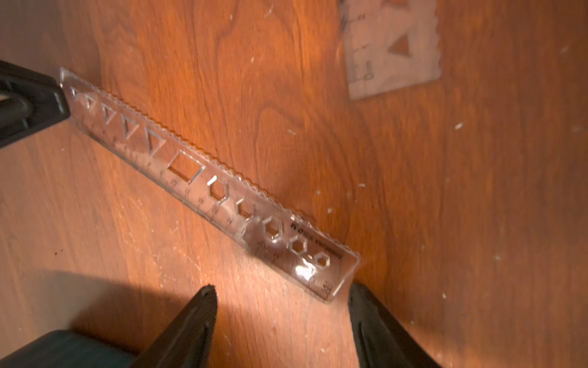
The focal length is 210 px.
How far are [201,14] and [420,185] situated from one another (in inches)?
4.71

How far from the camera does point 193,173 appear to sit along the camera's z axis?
0.114 m

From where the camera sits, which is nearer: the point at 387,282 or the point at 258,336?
the point at 387,282

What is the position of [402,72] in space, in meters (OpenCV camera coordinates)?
(0.043, -0.038, 0.076)

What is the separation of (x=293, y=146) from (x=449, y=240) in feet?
0.237

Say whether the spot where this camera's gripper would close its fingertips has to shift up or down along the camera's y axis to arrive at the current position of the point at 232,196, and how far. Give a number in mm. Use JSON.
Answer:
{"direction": "up", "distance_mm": 44}

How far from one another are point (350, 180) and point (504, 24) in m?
0.066

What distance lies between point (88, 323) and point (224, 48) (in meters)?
0.234

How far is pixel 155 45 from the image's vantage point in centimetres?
10.8

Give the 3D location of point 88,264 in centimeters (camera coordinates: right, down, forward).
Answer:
(-15.3, 6.0, 16.0)

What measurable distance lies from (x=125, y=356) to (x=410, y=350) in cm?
20.0

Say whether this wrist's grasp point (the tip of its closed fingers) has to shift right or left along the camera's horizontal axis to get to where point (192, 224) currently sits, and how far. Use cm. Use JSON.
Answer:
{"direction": "left", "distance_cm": 5.5}

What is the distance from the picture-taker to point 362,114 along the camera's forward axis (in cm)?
8.3

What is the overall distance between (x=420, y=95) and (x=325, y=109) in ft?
0.114

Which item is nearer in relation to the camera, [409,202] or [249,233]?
[409,202]

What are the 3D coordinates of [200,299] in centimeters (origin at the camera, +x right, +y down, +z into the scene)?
(-3.4, 4.4, 8.2)

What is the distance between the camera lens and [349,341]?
0.102 meters

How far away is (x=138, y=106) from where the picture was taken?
0.118 metres

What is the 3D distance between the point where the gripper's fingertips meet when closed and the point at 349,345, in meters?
0.040

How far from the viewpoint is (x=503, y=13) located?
6.5cm

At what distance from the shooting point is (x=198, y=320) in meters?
0.074

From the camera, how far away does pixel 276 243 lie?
0.105m

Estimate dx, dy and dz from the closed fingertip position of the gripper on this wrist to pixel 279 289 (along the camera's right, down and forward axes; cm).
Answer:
(-0.4, 0.3, 1.4)

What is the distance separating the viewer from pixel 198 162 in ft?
0.365

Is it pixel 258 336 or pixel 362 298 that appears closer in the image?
pixel 362 298
